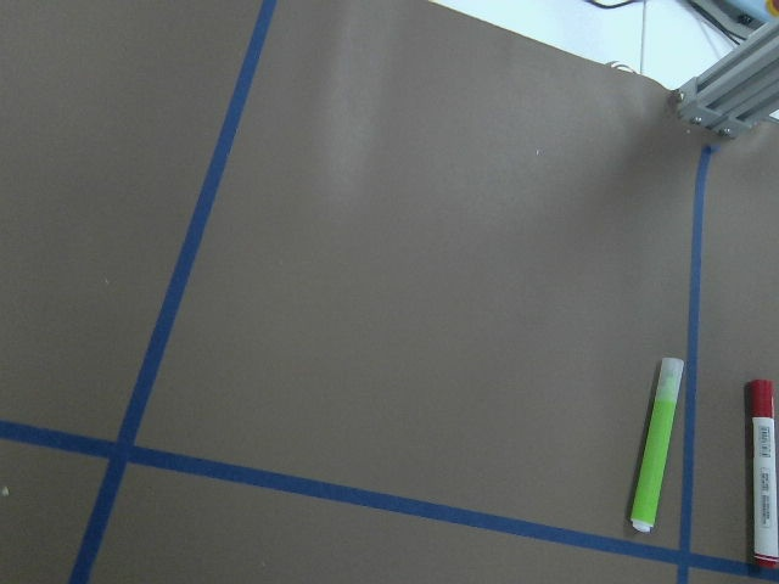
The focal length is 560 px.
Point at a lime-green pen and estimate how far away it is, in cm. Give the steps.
Position in the image: (659, 437)
Endpoints: (640, 531), (675, 358)
Size in the image = √((675 - 640)² + (531 - 358)²) = 177 px
Physical size ≈ 13.3 cm
Depth = focal length · physical size / size in the image = 560 · 13.3 / 177 = 42.1 cm
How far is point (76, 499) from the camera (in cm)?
32.6
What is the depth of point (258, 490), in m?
0.35
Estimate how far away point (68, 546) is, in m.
0.32
